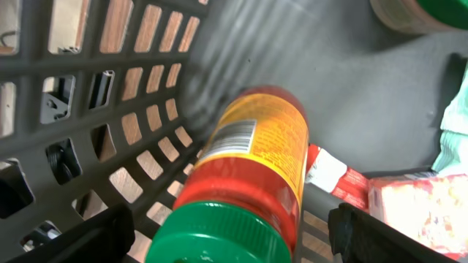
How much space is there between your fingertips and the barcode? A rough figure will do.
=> 0.03 m
